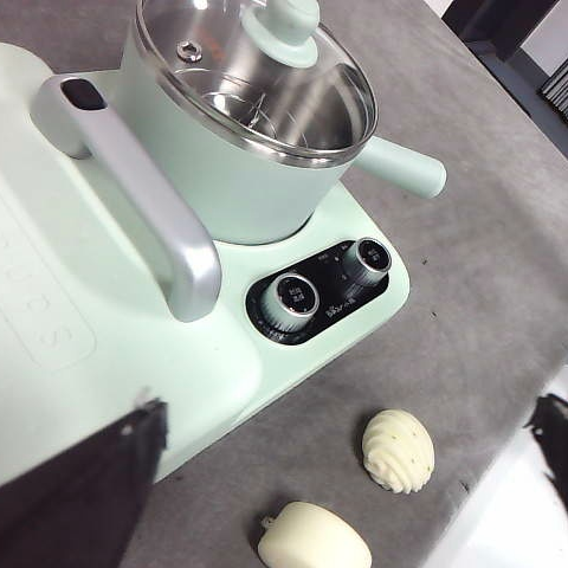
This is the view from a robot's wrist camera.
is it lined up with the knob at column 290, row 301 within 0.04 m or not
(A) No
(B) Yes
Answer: (A) No
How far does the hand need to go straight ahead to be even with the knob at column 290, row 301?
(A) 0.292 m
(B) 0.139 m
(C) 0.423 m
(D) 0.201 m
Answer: (D) 0.201 m
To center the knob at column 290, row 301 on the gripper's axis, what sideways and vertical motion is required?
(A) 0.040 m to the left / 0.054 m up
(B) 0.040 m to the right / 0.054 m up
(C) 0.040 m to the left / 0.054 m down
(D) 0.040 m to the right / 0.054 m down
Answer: (C) 0.040 m to the left / 0.054 m down
